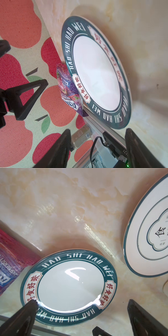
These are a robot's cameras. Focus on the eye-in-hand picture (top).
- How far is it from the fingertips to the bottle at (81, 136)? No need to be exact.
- 348 mm.
